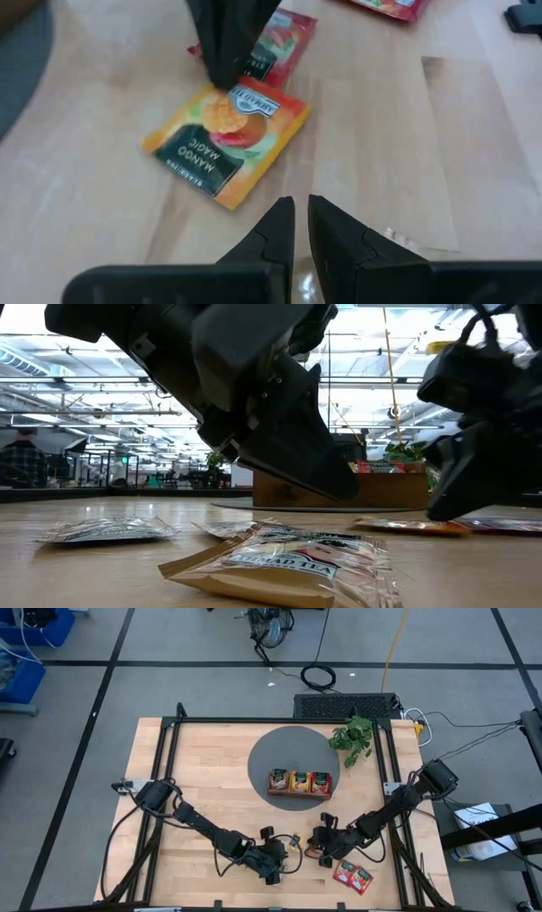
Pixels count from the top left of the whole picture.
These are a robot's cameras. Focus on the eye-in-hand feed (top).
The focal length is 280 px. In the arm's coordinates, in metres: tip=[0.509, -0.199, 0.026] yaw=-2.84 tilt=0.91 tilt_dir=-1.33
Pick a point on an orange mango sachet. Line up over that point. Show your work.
Orange mango sachet: pixel (229, 144)
Where the gripper would land: (291, 222)
Error right in the image ≈ -0.033 m
Error up in the image ≈ 0.040 m
Image right, in the arm's axes = (cos(yaw), sin(yaw)) = (cos(-2.84), sin(-2.84)) = (-0.955, -0.297)
Image up, in the arm's axes = (-sin(yaw), cos(yaw)) = (0.297, -0.955)
Move = error right × image right + error up × image up = -0.033 × (-0.955, -0.297) + 0.040 × (0.297, -0.955) = (0.043, -0.028) m
Goal = tip + move = (0.509, -0.199) + (0.043, -0.028) = (0.552, -0.227) m
Length of the move = √(0.043² + (-0.028)²) = 0.051 m
Lined up already (within 0.02 m)? 0.051 ≥ 0.02, so no
